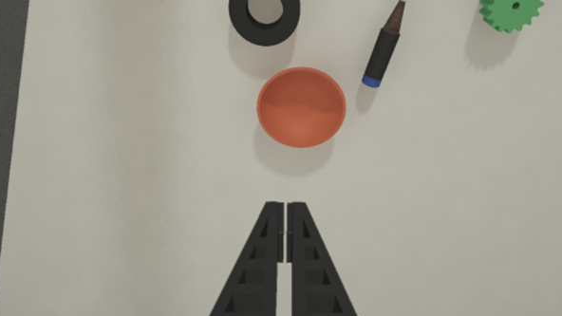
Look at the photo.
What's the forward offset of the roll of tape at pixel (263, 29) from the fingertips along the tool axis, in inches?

10 inches.

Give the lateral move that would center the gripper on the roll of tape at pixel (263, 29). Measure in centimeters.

Left by 2 centimeters.

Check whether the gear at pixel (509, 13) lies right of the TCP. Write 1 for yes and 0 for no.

1

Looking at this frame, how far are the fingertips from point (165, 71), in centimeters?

31 centimeters.

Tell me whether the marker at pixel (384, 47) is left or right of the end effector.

Right.

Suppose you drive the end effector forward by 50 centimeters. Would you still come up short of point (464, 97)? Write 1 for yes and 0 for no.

0

